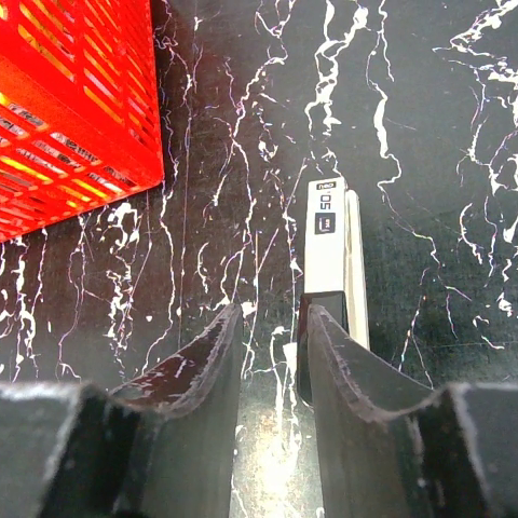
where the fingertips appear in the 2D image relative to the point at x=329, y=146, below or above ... below
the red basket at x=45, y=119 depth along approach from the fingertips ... 0.140 metres
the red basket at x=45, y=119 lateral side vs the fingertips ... left
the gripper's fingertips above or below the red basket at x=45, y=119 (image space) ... below
